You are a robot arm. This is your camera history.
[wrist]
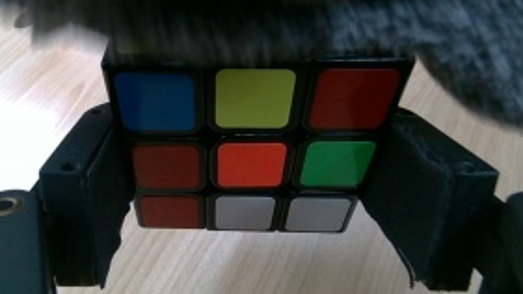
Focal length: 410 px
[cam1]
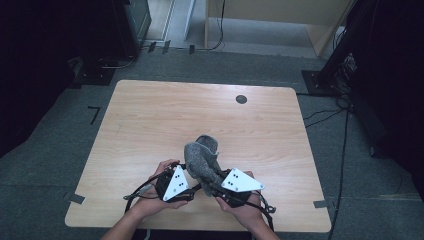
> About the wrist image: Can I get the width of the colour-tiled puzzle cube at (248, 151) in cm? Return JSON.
{"result_cm": 5.8}
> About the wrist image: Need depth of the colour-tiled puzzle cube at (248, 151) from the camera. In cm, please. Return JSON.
{"result_cm": 9.4}
